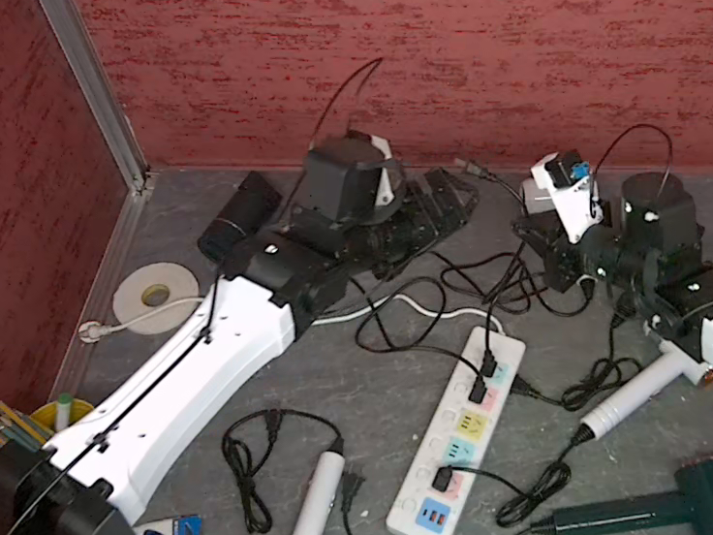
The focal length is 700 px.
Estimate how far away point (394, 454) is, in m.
0.91
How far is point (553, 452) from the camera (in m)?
0.92
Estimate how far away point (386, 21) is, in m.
1.03
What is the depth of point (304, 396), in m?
0.96
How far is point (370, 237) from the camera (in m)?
0.65
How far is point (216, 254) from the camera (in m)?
1.07
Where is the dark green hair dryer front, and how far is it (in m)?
(710, 490), 0.835 m
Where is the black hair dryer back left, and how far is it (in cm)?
(228, 236), 107.4 cm
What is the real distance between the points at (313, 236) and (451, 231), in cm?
15.0
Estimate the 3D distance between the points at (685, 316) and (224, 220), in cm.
72.9
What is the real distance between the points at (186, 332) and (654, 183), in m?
0.43
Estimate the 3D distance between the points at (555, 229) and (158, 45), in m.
0.70
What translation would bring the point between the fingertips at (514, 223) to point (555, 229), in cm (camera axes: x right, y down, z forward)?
3.5, 0.8, -8.3
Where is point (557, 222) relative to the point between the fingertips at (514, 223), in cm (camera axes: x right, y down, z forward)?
3.5, 0.1, -9.3
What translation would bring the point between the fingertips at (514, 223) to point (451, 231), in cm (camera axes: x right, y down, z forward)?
-7.7, 1.1, -14.6
